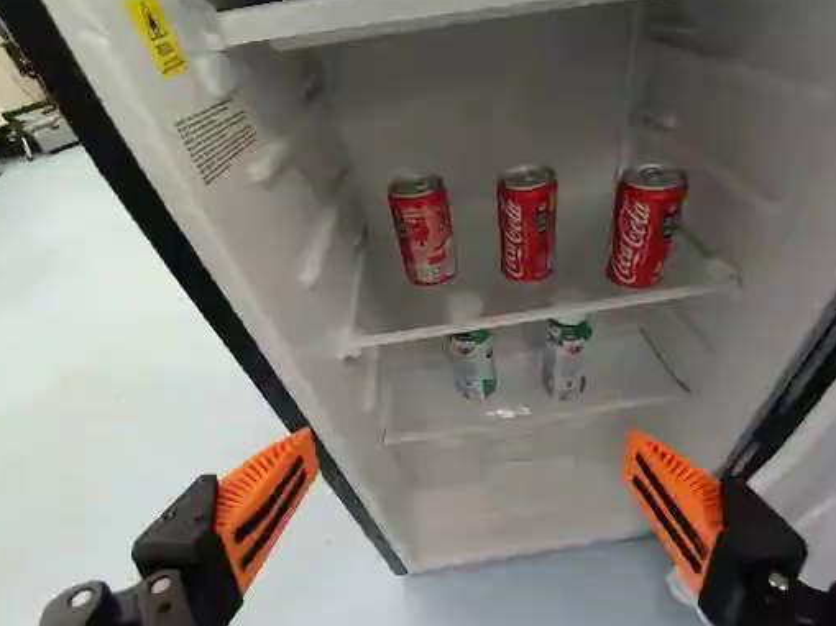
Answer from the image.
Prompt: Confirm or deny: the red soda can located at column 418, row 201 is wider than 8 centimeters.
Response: no

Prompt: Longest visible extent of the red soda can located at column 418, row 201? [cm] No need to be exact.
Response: 11 centimeters

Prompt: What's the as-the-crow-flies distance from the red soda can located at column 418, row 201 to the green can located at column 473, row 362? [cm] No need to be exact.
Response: 20 centimeters

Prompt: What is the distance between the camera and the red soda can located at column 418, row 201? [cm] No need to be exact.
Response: 37 centimeters

